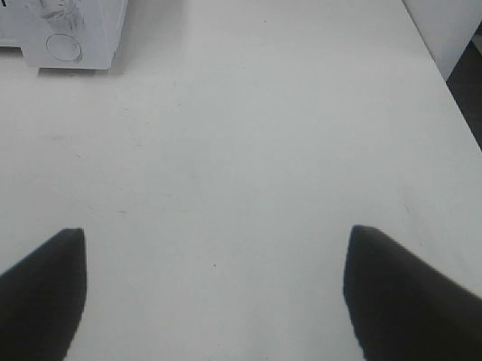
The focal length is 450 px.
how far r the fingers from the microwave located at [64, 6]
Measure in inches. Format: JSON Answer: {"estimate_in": 14.9}
